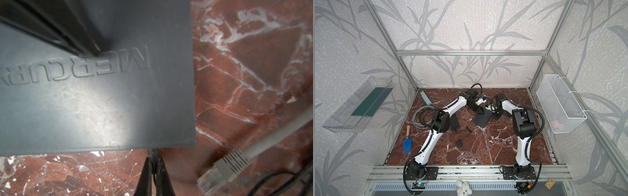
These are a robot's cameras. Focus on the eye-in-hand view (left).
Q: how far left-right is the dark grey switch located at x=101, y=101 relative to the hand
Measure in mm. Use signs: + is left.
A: 32
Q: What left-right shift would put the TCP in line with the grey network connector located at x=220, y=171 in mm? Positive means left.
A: -54
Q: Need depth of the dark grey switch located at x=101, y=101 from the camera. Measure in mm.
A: 71
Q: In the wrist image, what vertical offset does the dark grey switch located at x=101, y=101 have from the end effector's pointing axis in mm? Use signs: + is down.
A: -54
